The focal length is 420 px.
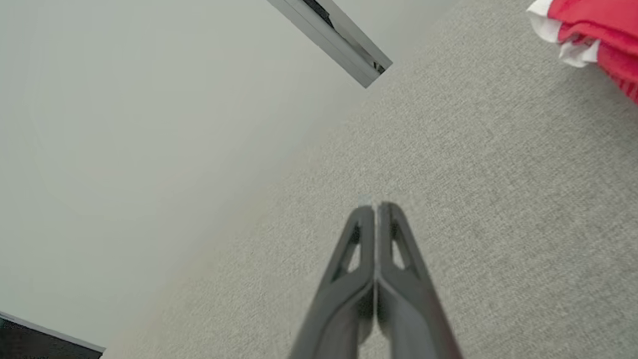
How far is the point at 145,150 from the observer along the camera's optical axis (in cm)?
80.5

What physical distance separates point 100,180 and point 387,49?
0.589 meters

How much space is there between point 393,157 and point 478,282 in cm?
12.4

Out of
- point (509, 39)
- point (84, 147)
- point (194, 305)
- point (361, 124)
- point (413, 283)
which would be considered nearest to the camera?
point (413, 283)

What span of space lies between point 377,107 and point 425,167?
12.2 centimetres

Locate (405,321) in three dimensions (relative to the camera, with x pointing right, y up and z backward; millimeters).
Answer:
(15, -24, -69)

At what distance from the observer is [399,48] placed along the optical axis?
2.285 ft

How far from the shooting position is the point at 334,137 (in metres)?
0.390

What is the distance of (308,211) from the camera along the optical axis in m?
0.336

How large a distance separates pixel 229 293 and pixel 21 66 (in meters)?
0.596

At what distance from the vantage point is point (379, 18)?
671mm

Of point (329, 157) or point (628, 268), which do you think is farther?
point (329, 157)

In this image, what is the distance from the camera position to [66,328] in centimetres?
107.5

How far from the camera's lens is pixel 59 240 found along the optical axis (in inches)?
36.27

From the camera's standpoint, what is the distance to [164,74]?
72.3 centimetres

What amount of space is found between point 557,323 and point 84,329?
3.916 ft

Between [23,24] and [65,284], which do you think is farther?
[65,284]

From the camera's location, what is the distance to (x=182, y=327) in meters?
0.414

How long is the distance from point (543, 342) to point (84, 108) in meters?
0.801

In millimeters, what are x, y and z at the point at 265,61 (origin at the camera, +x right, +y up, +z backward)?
(-88, 197, -709)

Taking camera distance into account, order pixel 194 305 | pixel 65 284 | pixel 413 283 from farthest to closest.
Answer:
1. pixel 65 284
2. pixel 194 305
3. pixel 413 283

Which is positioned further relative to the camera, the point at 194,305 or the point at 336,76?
the point at 336,76

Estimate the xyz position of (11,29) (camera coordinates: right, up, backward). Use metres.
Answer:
(-0.466, 0.229, -0.682)
